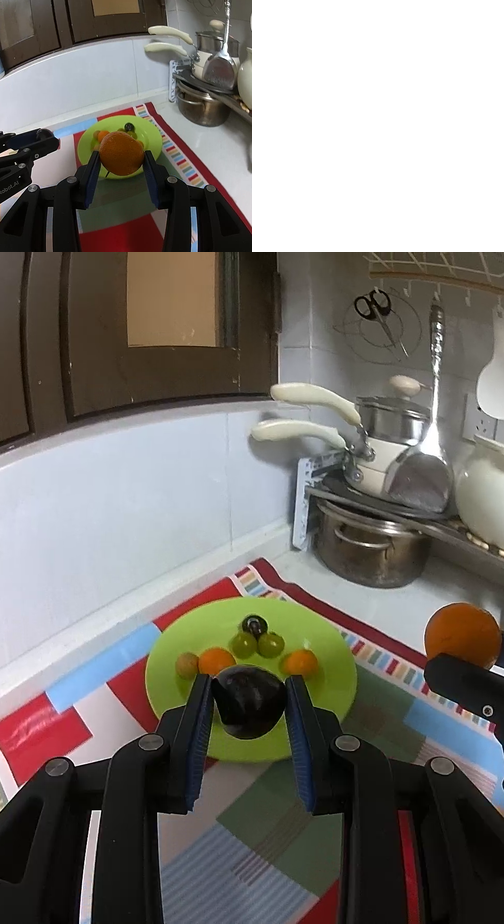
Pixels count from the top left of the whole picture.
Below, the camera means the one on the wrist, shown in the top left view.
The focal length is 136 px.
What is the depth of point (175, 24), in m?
0.39
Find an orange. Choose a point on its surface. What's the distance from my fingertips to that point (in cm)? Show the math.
Where the fingertips would meet: pixel (122, 154), depth ≈ 12.9 cm
Orange: pixel (122, 153), depth ≈ 9.9 cm
Forward = object depth − fingertip depth = 9.9 − 12.9 = -3.0 cm
Right of the fingertips ≈ -0.1 cm
Down from the fingertips ≈ -0.9 cm
Total distance = √(forward² + right² + down²) = √((-3.0)² + (-0.1)² + (-0.9)²) = 3.1 cm
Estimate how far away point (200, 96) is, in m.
0.32
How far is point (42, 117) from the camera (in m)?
0.40
